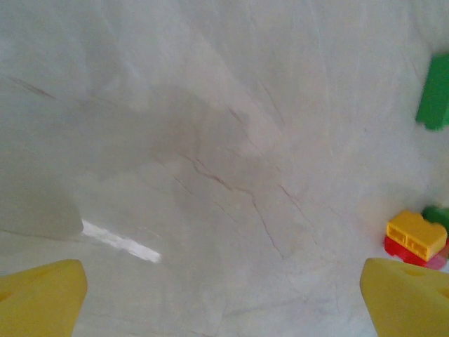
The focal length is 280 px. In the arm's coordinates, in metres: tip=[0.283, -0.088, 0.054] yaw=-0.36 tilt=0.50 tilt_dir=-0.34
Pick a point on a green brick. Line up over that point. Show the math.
Green brick: pixel (435, 96)
Spot straight below the gripper: (182, 217)
Error right in the image ≈ 0.150 m
Error up in the image ≈ 0.041 m
Image right, in the arm's axes = (cos(yaw), sin(yaw)) = (cos(-0.36), sin(-0.36)) = (0.936, -0.352)
Image up, in the arm's axes = (-sin(yaw), cos(yaw)) = (0.352, 0.936)
Move = error right * image right + error up * image up = 0.150 * (0.936, -0.352) + 0.041 * (0.352, 0.936) = (0.155, -0.014) m
Goal = tip + move = (0.283, -0.088) + (0.155, -0.014) = (0.438, -0.102) m
Length of the move = sqrt(0.155^2 + (-0.014)^2) = 0.156 m
Lined up already (within 0.02 m)? 0.156 >= 0.02, so no
